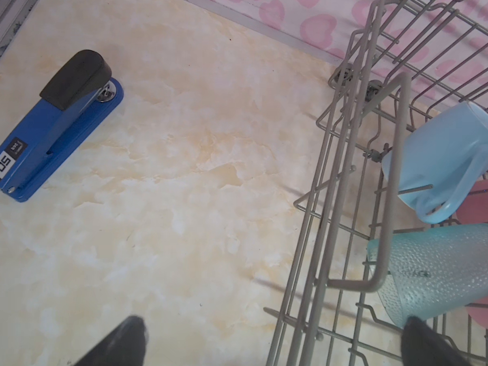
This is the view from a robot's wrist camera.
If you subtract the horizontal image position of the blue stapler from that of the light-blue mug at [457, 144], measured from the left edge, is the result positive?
yes
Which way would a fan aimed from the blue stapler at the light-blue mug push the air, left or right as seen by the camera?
right
